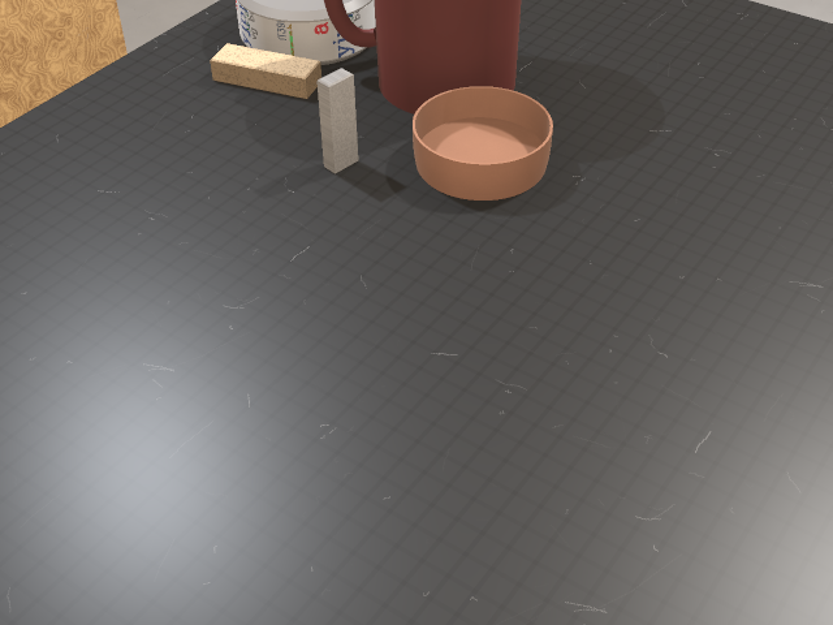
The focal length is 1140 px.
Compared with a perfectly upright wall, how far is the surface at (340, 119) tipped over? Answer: About 0 degrees.
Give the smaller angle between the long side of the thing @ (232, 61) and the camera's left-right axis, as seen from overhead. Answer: About 21 degrees.
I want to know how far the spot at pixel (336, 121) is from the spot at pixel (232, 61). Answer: About 11 centimeters.
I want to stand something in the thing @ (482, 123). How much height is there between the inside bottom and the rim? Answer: About 2 centimeters.
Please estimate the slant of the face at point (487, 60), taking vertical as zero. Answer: About 1 degree.
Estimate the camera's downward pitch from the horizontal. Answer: About 43 degrees.
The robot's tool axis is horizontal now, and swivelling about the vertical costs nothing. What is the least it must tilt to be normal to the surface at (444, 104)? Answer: About 2 degrees.
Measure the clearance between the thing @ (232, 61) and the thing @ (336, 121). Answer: About 6 centimeters.
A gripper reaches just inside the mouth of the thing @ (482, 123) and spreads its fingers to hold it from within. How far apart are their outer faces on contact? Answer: About 7 centimeters.
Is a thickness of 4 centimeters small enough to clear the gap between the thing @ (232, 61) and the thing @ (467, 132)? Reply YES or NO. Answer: YES.
